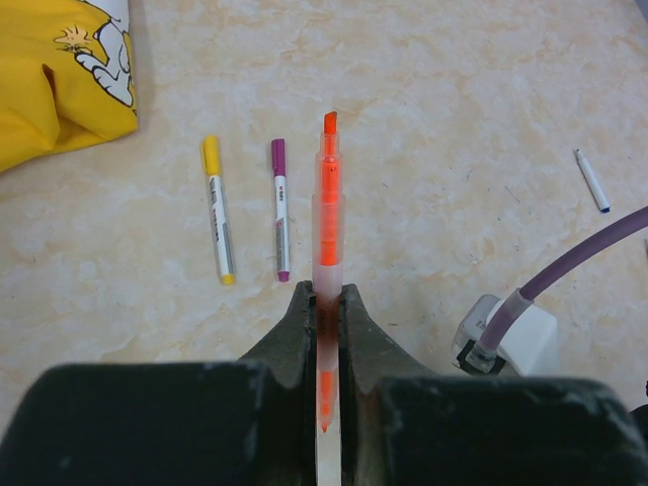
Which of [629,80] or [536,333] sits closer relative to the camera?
[536,333]

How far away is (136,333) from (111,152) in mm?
163

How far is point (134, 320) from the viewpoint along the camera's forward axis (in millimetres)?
313

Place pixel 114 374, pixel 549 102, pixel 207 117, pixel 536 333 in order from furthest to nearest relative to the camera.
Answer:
pixel 549 102, pixel 207 117, pixel 536 333, pixel 114 374

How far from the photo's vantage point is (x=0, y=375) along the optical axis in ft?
0.922

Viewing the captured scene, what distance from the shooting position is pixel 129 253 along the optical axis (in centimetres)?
32.7

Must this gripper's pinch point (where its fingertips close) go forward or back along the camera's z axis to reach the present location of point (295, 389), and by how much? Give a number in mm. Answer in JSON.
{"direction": "back", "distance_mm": 104}

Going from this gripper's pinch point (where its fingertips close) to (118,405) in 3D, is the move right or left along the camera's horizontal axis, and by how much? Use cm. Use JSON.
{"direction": "left", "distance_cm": 1.9}

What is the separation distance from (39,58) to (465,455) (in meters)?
0.354

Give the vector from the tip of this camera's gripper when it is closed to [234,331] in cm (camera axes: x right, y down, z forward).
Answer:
(-8.0, 5.4, 17.9)

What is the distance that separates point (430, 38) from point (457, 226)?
0.822ft

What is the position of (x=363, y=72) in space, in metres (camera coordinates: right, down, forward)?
(0.039, -0.195, 0.448)

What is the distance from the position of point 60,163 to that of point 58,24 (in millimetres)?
108

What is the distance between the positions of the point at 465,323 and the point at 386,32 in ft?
1.278

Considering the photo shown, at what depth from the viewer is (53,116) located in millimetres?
295

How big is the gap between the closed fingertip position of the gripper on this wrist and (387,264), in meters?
0.237

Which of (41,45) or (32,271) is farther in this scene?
(32,271)

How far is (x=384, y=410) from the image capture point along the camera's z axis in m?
0.032

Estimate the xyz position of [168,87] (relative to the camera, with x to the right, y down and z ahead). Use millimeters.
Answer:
(-157, -153, 384)

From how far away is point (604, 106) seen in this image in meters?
0.528

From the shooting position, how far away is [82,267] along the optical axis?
31.6 centimetres

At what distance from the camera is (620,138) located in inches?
20.29

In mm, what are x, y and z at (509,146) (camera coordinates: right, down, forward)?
(213, -115, 465)

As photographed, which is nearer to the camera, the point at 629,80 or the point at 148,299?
the point at 148,299

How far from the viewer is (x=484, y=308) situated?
0.238 m

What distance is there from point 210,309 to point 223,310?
0.035 ft

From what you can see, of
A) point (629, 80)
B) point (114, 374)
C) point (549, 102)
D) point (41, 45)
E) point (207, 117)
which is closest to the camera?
point (114, 374)
